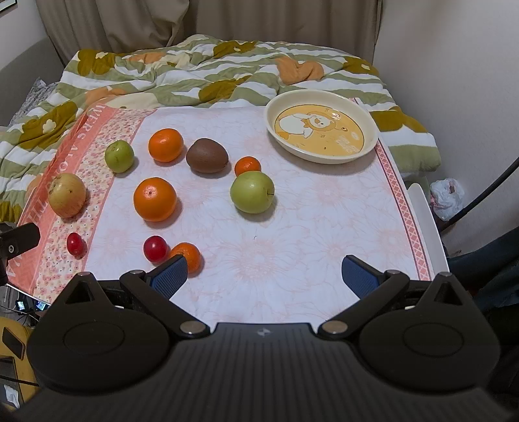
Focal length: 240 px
A person faces the camera. To push the green apple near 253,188 toward the orange near 154,197, which way should they slide it, their left or right? Right
If we cropped this photo down to only its left half, would the orange near 154,197 still be in it? Yes
Putting the red cherry tomato near 155,246 and the green apple in a lunchbox without changing their sideways order in the image, on which side does the green apple end up: left or right? Right
Suppose the image is mirrored across its horizontal midline. Is the red cherry tomato near 155,246 then right or left of centre? Left
